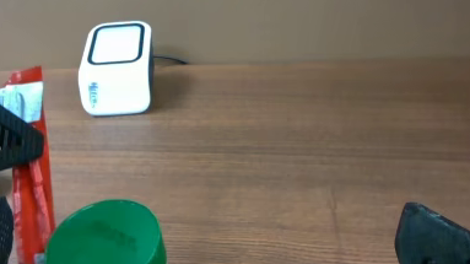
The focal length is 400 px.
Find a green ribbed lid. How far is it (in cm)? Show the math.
Location: (106, 260)
Edges: (47, 248), (163, 248)
Size in the image = 163 - 47 = 116 px
Actual size ~ 6.6 cm
Distance = focal length * actual size / size in the image = 400 * 6.6 / 116 = 22.8 cm
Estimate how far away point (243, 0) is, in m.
0.593
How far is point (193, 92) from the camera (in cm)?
55.6
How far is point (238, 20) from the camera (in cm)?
60.8
